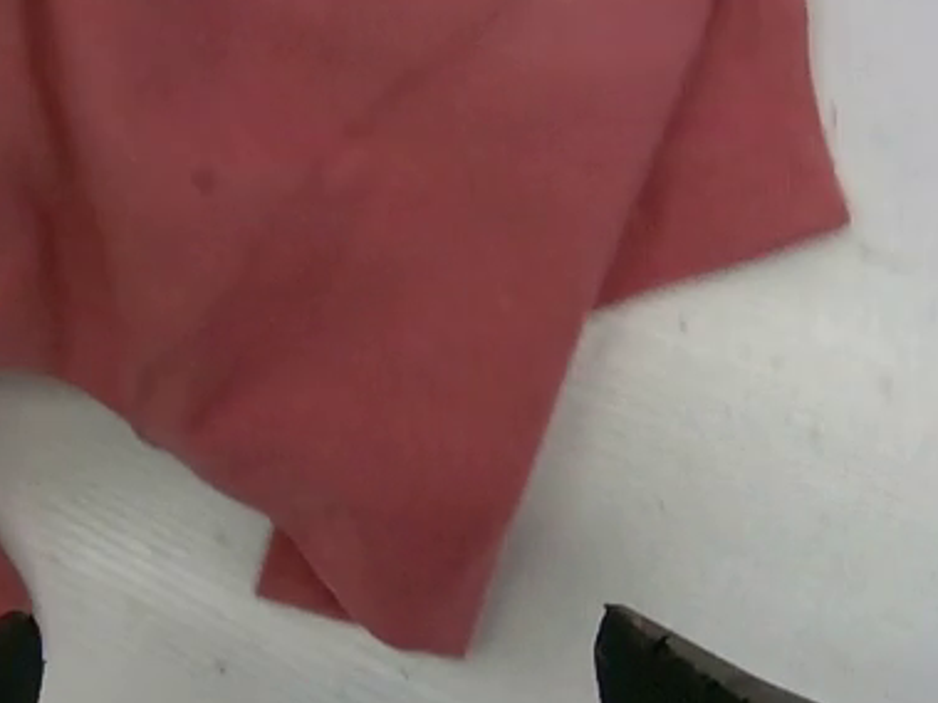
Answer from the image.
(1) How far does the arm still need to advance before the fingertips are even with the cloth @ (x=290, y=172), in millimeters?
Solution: Roughly 96 mm.
